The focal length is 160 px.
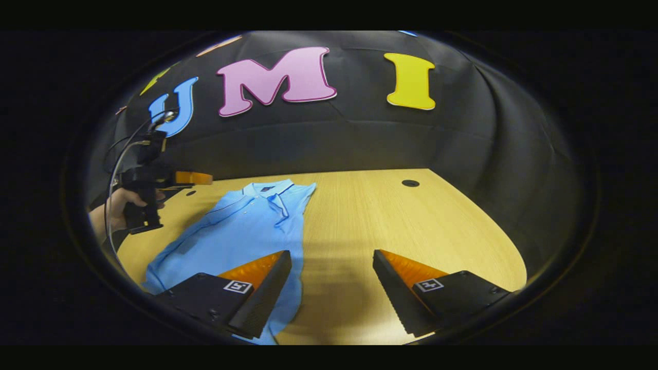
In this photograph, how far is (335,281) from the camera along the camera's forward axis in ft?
0.627

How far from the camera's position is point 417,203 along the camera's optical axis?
0.342 m

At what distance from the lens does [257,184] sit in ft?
1.762

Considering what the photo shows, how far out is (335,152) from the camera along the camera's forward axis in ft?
1.756

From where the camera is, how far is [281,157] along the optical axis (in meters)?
0.549

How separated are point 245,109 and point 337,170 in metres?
0.441

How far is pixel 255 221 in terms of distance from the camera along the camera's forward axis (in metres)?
0.339

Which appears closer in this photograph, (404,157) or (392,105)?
(392,105)

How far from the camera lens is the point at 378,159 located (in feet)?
1.817

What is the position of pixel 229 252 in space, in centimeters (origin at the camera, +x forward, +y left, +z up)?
(23.9, 19.9, -12.5)

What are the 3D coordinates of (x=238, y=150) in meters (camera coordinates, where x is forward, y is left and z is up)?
(0.505, 0.356, 0.208)

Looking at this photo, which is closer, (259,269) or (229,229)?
(259,269)

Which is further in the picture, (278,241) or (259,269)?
(278,241)

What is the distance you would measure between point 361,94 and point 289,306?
0.575 m

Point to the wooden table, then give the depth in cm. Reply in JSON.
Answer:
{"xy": [390, 226], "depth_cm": 28.4}

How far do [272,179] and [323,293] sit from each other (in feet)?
1.731

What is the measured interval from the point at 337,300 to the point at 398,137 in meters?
0.555

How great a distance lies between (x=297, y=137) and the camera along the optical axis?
48.5cm
